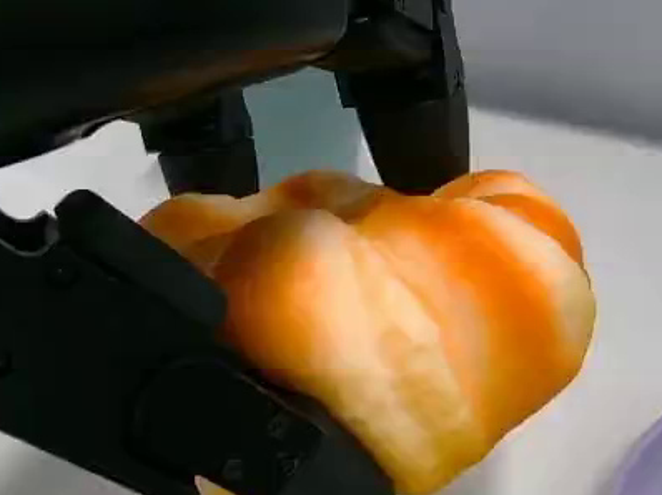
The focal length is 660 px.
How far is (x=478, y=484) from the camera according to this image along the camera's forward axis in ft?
0.729

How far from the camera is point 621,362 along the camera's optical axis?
268 millimetres

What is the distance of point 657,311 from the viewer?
295 mm

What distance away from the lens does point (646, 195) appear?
37.0cm

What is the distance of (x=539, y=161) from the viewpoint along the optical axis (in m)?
0.383

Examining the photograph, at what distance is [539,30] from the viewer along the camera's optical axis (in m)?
0.410

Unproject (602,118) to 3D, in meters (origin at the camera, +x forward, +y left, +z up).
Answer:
(0.432, -0.184, 0.088)

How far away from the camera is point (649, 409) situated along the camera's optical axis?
25.3 cm

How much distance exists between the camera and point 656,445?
0.730 feet

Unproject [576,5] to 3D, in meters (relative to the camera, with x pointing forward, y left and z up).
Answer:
(0.394, -0.153, 0.151)

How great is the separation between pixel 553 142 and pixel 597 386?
0.636 feet
